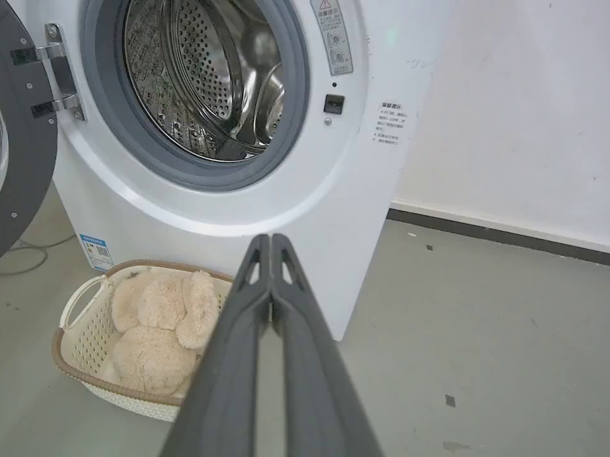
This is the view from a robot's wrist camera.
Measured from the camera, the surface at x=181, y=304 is 51.4 cm away.
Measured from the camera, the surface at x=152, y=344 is 48.6 cm away.
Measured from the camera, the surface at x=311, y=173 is 44.7 cm away.
